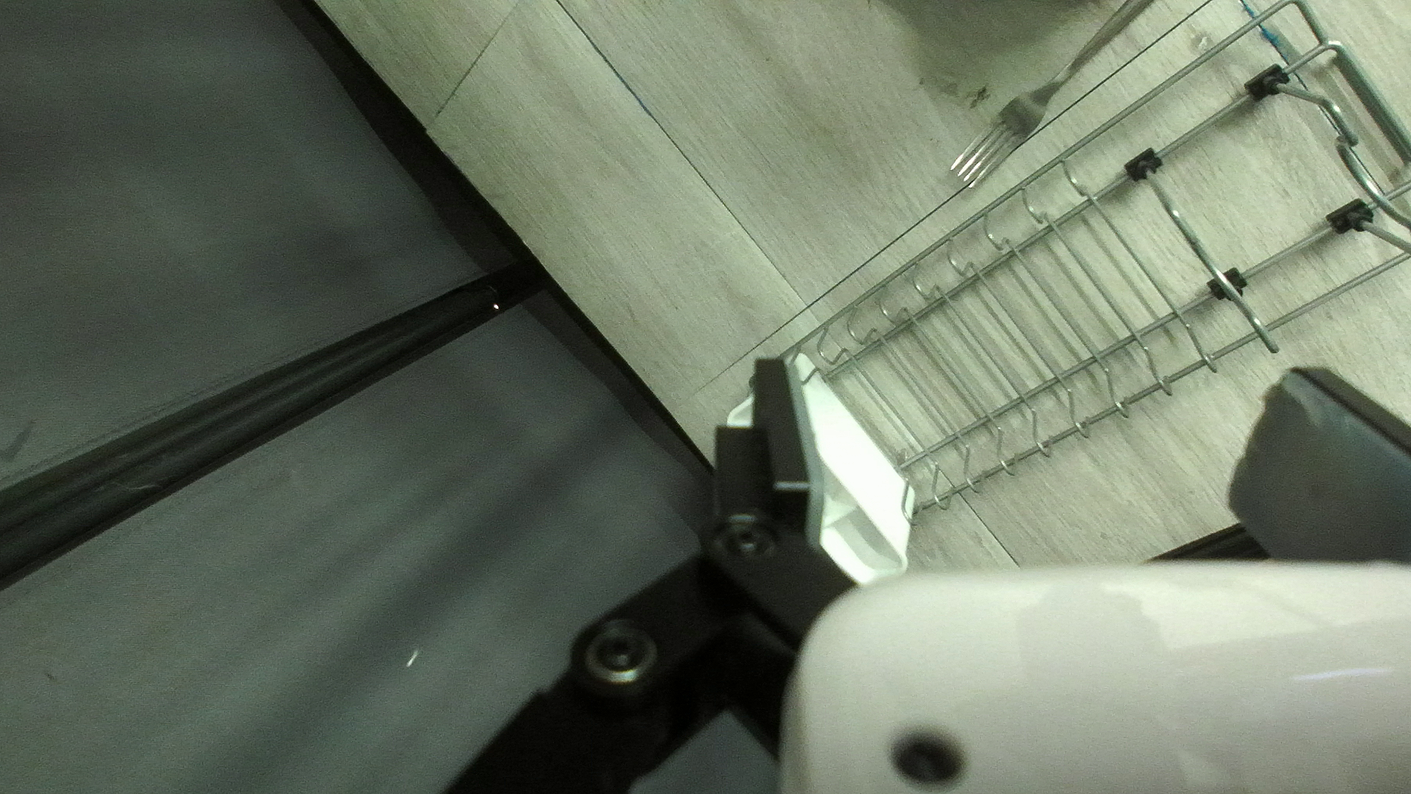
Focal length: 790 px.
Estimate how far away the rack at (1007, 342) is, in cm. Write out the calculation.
Actual size: about 16.5 cm
Edge pixels: (1042, 166), (1189, 374)
Size in pixels = sqrt((1189 - 1042)^2 + (374 - 166)^2) = 255 px
Distance = focal length * actual size / size in pixels = 790 * 16.5 / 255 = 51.1 cm
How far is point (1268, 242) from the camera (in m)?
0.47
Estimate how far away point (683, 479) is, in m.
0.72
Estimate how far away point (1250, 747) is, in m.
0.06
